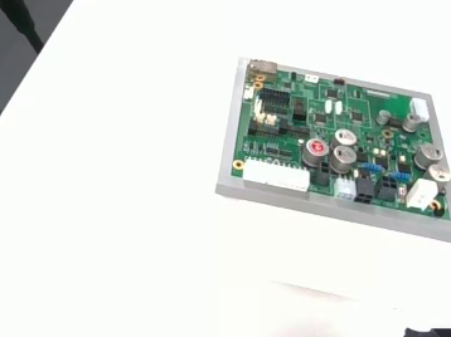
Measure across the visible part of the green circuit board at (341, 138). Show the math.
True size ≈ 17.2 cm
Opposite edges: (240, 116), (442, 160)
Size in the image = √((442 - 240)² + (160 - 116)²) = 207 px
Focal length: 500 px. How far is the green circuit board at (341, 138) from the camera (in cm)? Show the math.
Distance from the camera = focal length × true size / size in the image = 500 × 17.2 / 207 = 41.5 cm
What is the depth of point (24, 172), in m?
0.555
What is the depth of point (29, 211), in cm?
52.3
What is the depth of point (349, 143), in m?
0.415
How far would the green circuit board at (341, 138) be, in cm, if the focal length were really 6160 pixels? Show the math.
Distance from the camera = focal length × true size / size in the image = 6160 × 17.2 / 207 = 511.8 cm
